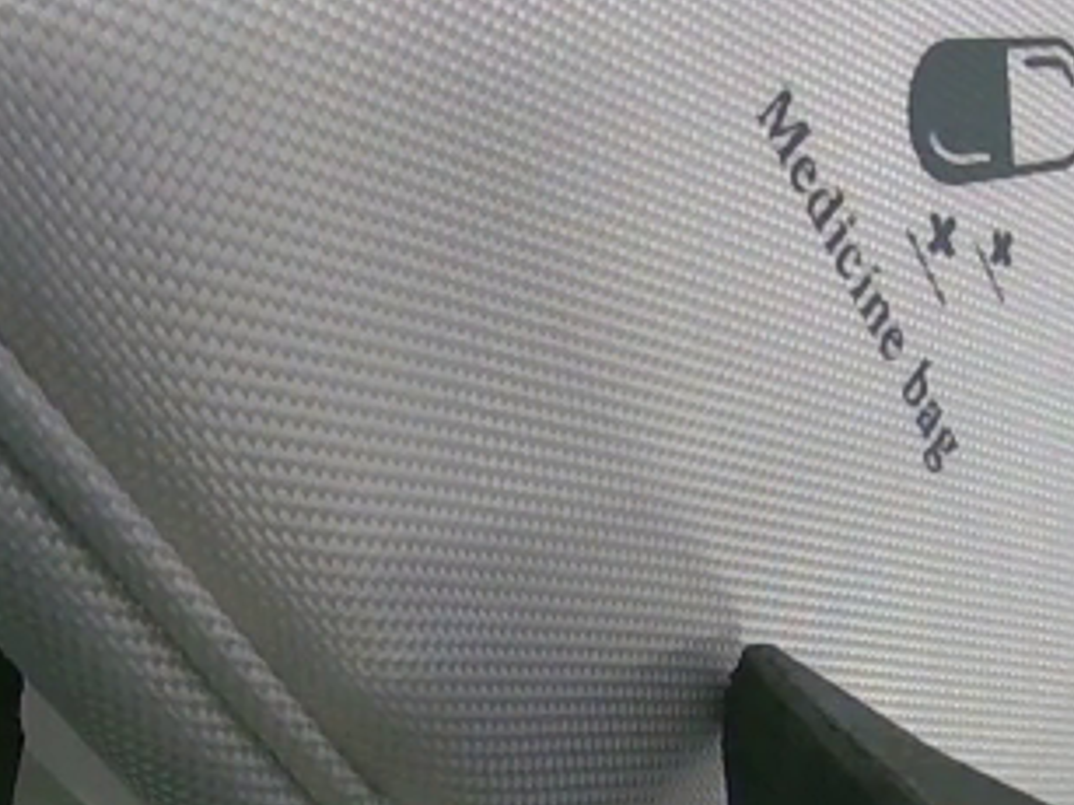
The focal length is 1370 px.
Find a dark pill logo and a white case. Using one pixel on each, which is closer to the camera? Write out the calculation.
Dark pill logo: pixel (1002, 106), depth ≈ 16.8 cm
White case: pixel (215, 141), depth ≈ 11.2 cm
Compare the depths: 11.2 < 16.8
Answer: white case
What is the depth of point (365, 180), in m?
0.12
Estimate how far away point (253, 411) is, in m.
0.12
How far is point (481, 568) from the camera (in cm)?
13.0
